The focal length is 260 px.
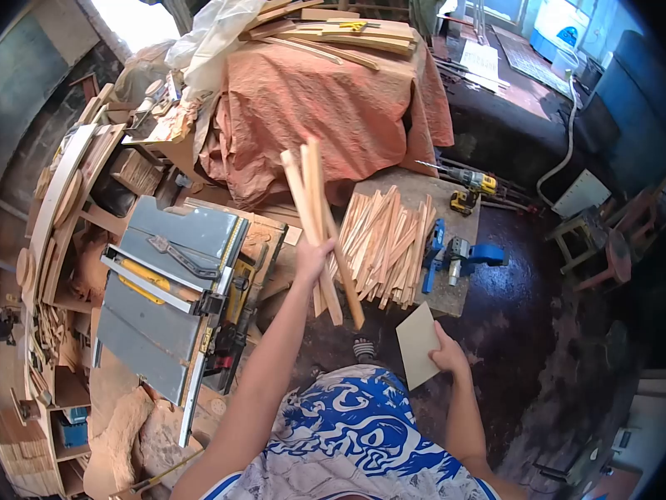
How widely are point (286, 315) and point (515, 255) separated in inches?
73.19

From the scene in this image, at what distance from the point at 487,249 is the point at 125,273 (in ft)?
4.382

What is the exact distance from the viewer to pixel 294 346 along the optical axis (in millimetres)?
432

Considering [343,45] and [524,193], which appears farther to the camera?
[524,193]

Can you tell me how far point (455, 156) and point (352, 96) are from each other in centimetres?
132.6

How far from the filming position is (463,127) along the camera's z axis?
1490 millimetres

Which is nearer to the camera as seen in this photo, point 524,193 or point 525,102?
point 525,102

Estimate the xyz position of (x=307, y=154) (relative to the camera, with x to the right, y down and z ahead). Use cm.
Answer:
(-5.3, -20.5, 52.2)

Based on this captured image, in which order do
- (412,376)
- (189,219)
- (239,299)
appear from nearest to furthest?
(412,376)
(189,219)
(239,299)

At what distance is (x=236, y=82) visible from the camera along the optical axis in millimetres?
790

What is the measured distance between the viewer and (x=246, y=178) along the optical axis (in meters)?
1.259

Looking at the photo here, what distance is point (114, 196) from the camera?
60.44 inches

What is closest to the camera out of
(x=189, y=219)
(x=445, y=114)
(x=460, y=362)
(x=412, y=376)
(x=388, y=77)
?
(x=460, y=362)

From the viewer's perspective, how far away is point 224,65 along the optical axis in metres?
0.789

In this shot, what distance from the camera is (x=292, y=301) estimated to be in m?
0.475

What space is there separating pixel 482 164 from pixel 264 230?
5.487ft

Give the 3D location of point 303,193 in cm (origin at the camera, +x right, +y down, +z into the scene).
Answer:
(-6.2, -12.1, 53.4)

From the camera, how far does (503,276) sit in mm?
1518

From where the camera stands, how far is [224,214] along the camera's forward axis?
0.782 metres

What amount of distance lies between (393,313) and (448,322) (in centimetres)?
40.0

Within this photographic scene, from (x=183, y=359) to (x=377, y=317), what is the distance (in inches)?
45.48

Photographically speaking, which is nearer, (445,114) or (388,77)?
(388,77)

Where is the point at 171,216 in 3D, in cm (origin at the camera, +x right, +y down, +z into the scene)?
(-61.6, -13.5, 83.6)
